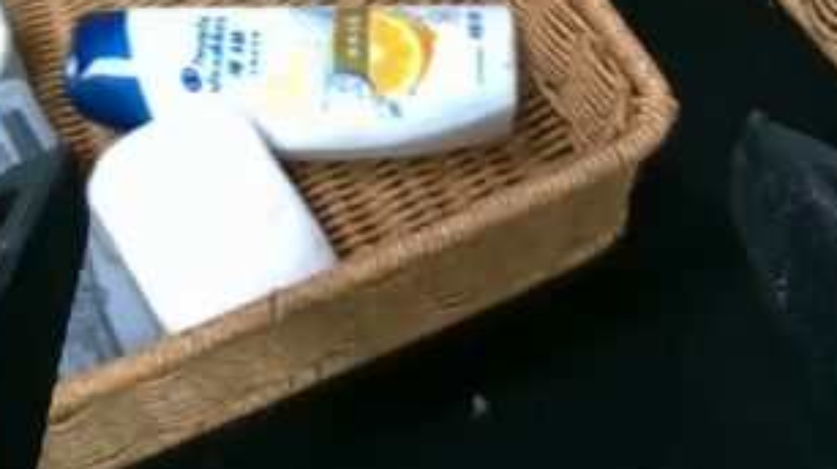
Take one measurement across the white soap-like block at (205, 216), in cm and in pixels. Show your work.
Physical size ≈ 6.1 cm
Opposite edges: (127, 267), (282, 166)
Size in pixels = √((282 − 127)² + (267 − 166)²) = 185 px
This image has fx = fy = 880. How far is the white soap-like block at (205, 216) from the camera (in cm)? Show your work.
Depth = focal length × physical size / size in pixels = 880 × 6.1 / 185 = 29.0 cm
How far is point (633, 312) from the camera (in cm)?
30.2
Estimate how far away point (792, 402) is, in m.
0.28
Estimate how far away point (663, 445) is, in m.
0.28
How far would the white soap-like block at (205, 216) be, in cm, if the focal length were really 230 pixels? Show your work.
Depth = focal length × physical size / size in pixels = 230 × 6.1 / 185 = 7.6 cm
